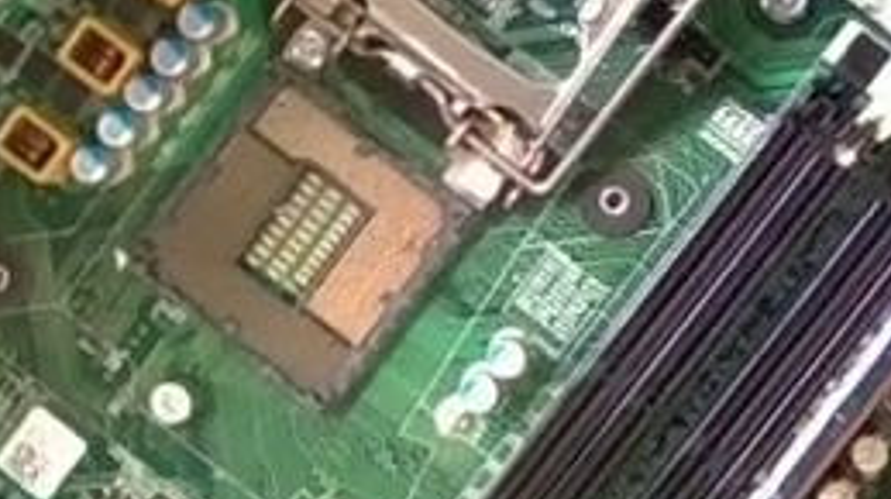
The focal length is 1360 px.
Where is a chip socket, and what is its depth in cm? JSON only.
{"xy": [301, 242], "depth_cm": 22.8}
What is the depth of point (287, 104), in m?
0.23
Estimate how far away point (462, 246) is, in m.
0.23
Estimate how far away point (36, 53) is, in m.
0.23
